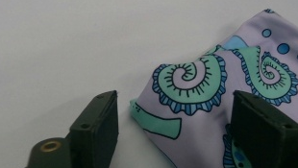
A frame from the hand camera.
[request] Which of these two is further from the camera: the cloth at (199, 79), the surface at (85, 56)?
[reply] The surface at (85, 56)
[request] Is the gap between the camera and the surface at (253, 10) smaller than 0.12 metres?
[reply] Nope
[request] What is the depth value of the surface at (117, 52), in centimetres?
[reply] 14.3 centimetres
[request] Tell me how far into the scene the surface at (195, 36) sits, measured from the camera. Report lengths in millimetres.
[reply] 165 millimetres
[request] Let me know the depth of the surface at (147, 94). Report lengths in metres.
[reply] 0.102 metres
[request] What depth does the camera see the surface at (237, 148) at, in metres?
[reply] 0.081 metres
